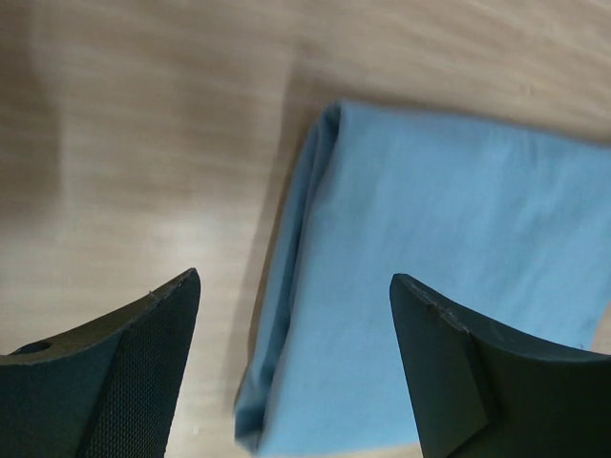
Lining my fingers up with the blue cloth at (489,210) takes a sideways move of 4 inches right.
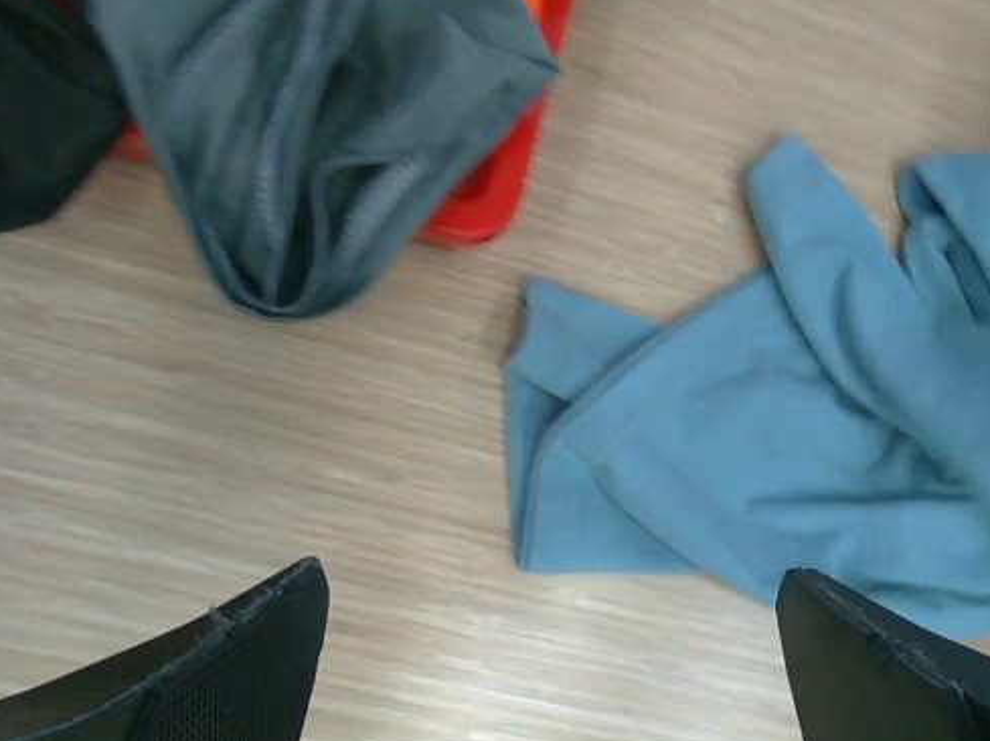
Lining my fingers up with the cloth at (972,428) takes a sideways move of 7 inches right.
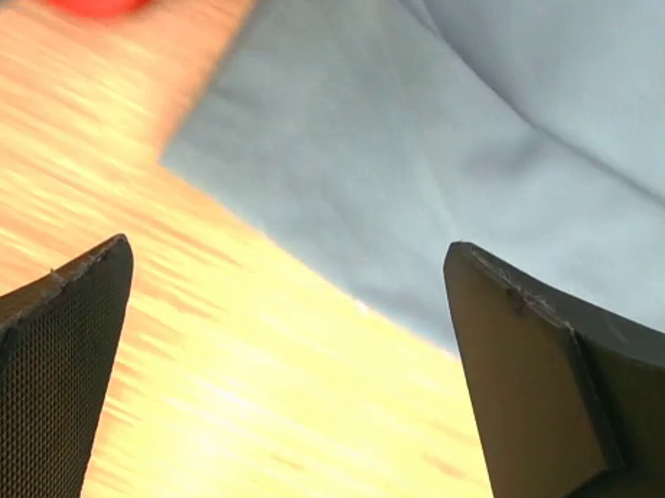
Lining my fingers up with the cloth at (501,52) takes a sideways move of 3 inches right.
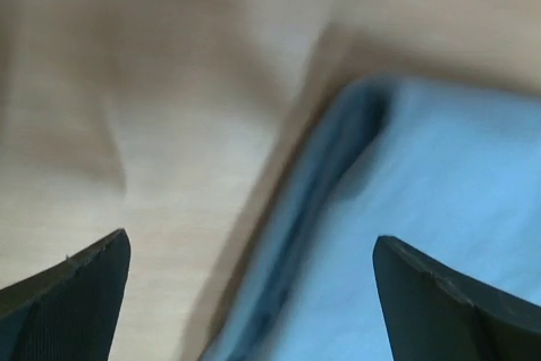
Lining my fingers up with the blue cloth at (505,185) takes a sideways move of 4 inches right.
